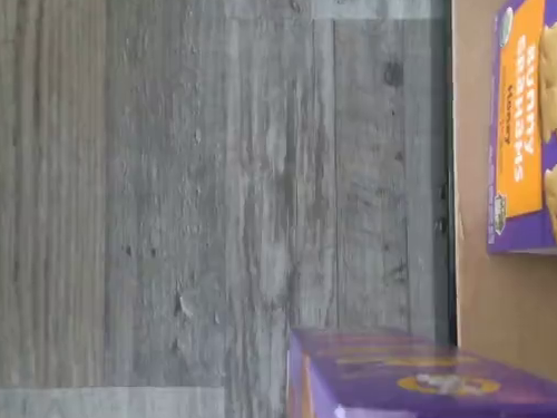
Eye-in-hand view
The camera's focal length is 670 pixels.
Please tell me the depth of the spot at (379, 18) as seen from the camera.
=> Looks like 46.3cm.
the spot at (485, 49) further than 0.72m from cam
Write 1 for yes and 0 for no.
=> 0
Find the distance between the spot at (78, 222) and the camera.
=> About 44.9cm.
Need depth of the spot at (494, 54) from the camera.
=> Somewhere near 38.5cm.
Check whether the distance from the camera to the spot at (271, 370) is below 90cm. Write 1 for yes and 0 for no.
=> 1
